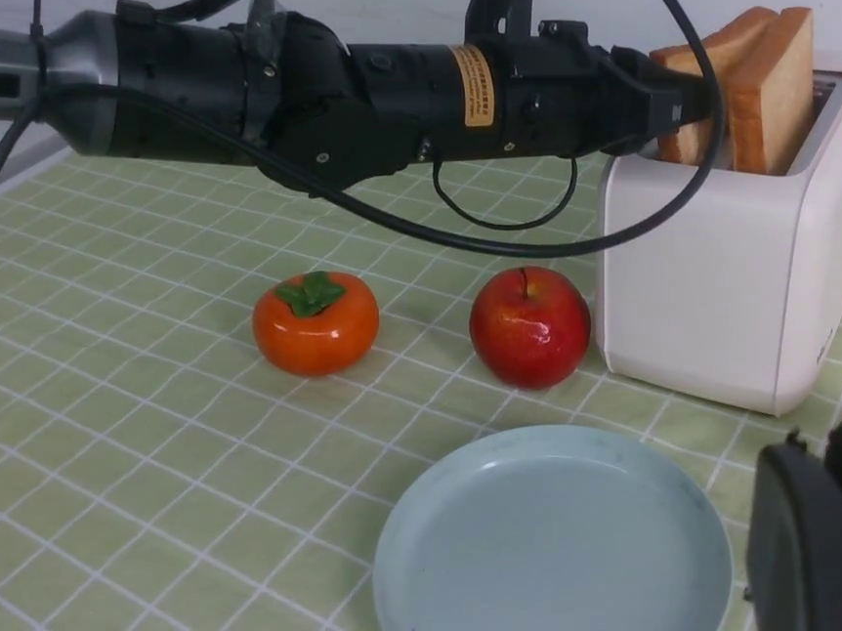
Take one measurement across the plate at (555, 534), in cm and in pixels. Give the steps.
True span ≈ 18.4 cm
Edges: (384, 527), (723, 527)
Span in pixels = 723 - 384 = 339 px
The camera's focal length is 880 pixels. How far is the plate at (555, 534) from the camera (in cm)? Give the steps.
Distance from the camera = focal length * true span / span in pixels = 880 * 18.4 / 339 = 47.8 cm
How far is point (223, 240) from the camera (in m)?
0.834
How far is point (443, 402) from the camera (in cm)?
60.1
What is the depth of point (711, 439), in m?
0.541
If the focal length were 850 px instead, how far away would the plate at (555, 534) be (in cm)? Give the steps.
Distance from the camera = focal length * true span / span in pixels = 850 * 18.4 / 339 = 46.1 cm
